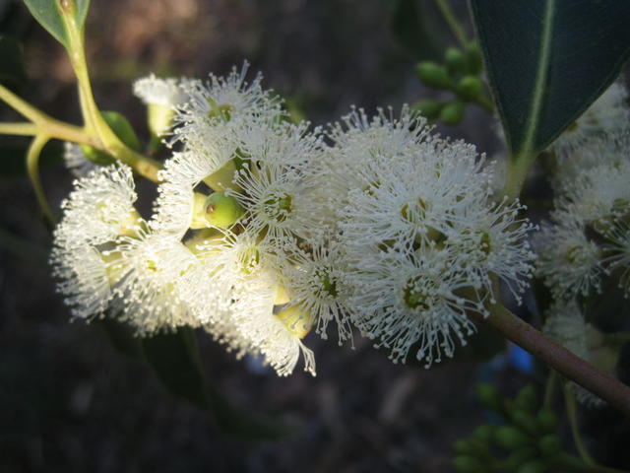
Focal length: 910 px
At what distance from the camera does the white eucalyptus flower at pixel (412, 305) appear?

roughly 16.2 cm

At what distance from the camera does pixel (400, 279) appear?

roughly 16.0 cm

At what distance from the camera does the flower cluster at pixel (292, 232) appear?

roughly 16.9 cm

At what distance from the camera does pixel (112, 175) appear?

roughly 17.3 cm

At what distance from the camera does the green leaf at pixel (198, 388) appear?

roughly 21.2 cm

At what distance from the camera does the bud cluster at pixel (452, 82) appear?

roughly 21.8 cm

